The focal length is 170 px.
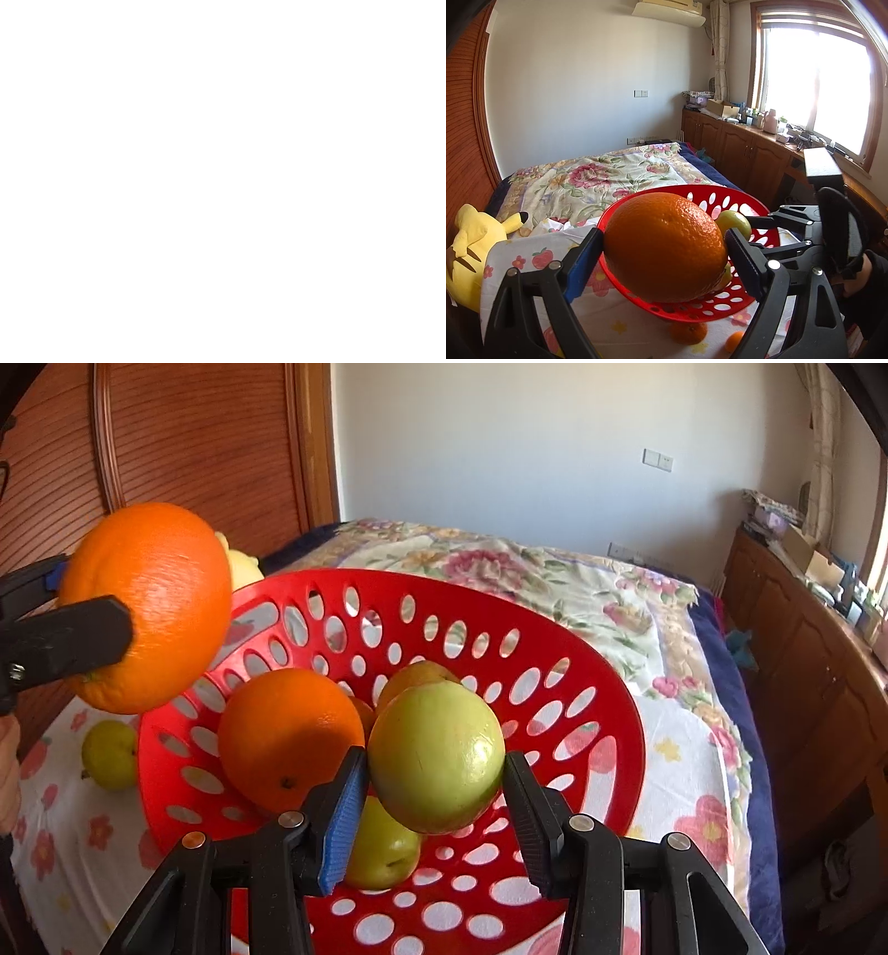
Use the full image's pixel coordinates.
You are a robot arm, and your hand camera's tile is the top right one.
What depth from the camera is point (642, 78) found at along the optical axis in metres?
1.70

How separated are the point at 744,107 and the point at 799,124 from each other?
0.65 m

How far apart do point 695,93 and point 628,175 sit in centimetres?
145.1

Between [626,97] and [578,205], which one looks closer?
[578,205]

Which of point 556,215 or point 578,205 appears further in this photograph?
point 578,205

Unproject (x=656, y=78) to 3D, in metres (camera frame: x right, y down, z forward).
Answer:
(-0.118, -1.264, 1.767)

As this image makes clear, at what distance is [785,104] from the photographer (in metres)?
1.32

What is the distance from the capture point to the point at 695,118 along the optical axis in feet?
6.40

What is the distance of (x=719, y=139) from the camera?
169.2 centimetres

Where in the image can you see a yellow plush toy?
[471, 243]

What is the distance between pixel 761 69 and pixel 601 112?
1924 millimetres

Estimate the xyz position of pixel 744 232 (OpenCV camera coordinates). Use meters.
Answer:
(0.099, 0.061, 0.190)

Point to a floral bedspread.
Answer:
(612, 177)

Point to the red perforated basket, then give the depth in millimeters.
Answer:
(763, 210), 232 millimeters

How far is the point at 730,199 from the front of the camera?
0.29 meters

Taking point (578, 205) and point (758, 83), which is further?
point (758, 83)

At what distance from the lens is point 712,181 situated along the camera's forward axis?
103.5cm

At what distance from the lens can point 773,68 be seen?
1.29m

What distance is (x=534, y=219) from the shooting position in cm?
62.2

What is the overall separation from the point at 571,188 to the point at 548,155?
120.0cm
